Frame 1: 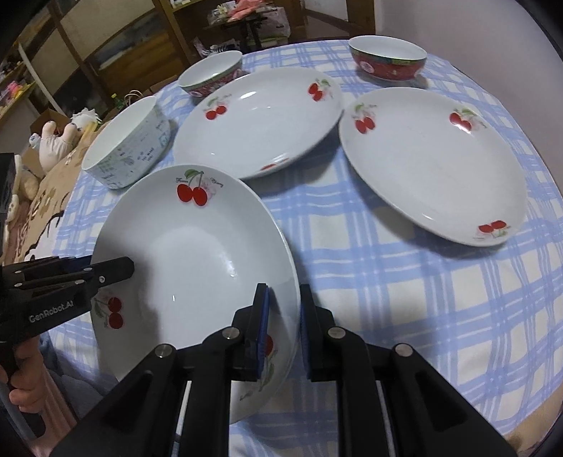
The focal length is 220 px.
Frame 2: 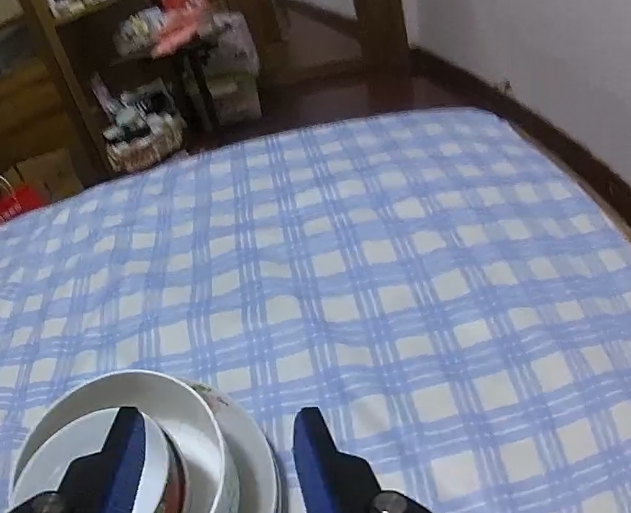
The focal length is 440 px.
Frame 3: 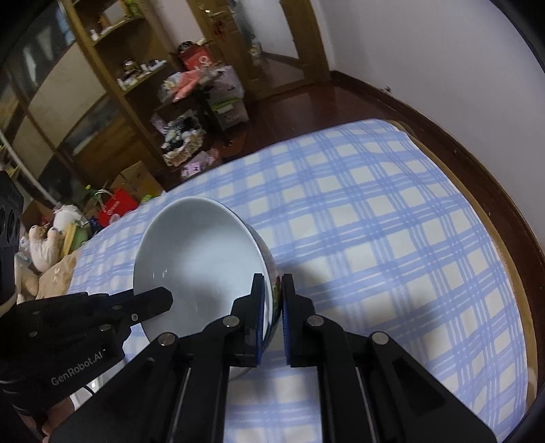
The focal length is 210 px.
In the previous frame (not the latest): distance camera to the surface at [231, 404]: 29.3 centimeters
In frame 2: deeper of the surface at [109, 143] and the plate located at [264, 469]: the surface at [109, 143]
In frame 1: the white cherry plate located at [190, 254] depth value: 16.0 centimeters
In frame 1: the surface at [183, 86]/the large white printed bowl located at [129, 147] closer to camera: the large white printed bowl located at [129, 147]
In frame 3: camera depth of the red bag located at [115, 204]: 88.3 centimeters
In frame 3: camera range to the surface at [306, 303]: 9.1 centimeters
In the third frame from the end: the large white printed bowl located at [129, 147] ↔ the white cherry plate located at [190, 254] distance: 16.8 centimeters
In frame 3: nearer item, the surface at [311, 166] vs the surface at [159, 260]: the surface at [159, 260]
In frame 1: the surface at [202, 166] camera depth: 14.0 centimeters
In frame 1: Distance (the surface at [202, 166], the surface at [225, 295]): 8.9 centimeters
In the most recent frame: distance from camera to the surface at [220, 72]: 96.0 centimeters
